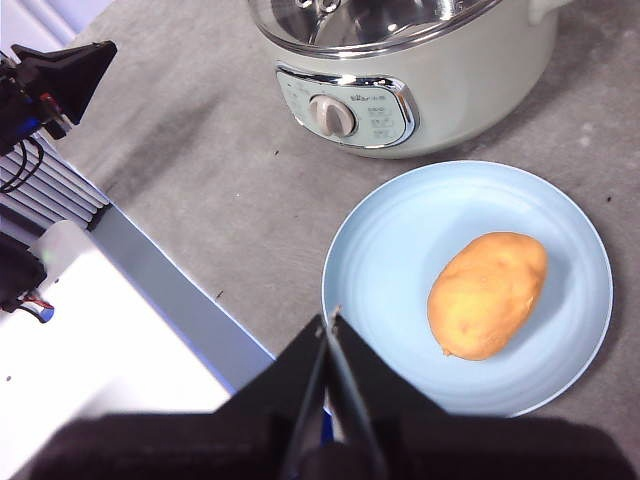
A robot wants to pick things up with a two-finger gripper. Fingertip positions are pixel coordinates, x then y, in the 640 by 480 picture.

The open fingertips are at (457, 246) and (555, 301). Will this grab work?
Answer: Yes

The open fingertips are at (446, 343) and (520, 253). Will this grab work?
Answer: No

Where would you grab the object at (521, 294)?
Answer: [[433, 267], [542, 332]]

